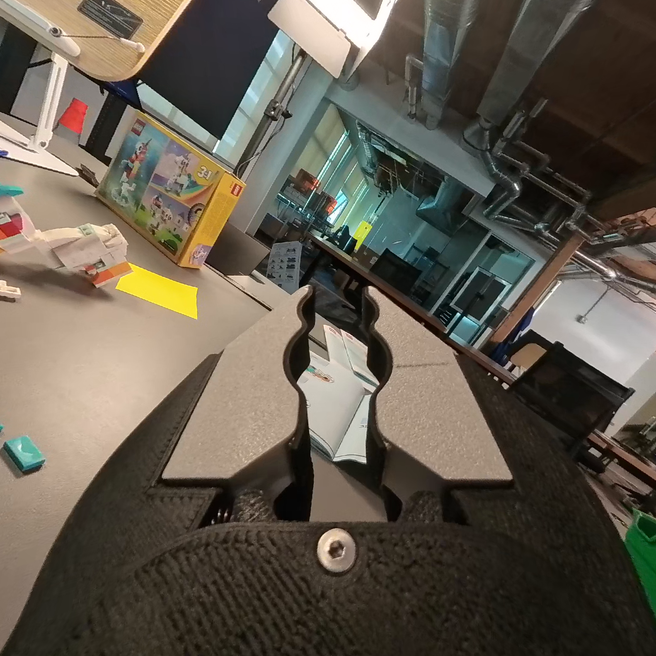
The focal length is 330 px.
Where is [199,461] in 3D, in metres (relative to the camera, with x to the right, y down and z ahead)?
(-0.026, 0.027, 0.069)

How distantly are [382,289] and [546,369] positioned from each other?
106.0 cm

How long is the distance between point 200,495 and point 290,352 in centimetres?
4.4

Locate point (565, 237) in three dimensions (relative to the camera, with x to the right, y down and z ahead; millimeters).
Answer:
(3422, -1297, 4606)

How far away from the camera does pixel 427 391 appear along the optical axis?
82mm

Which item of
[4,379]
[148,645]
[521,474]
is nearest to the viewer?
[148,645]

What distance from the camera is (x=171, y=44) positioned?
63.60 inches

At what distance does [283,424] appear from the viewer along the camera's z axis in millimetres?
76

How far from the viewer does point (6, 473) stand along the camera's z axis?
14.3 centimetres

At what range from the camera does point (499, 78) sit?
298.3 cm

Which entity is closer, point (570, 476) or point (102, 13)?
point (570, 476)

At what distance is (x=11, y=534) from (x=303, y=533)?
5.51 inches

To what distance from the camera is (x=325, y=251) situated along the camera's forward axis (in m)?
2.474

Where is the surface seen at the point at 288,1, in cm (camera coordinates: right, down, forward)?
(-7.8, -66.3, 66.4)

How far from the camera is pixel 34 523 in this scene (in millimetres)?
135

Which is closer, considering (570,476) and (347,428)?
(570,476)

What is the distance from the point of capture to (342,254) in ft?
8.272

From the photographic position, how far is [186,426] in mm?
76

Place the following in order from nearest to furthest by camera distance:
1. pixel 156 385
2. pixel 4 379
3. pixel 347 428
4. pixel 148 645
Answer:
pixel 148 645, pixel 4 379, pixel 156 385, pixel 347 428

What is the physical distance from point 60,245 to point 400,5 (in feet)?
15.585

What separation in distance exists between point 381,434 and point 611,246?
5500 millimetres

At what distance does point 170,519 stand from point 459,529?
48 mm

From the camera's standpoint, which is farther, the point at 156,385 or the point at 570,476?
the point at 156,385
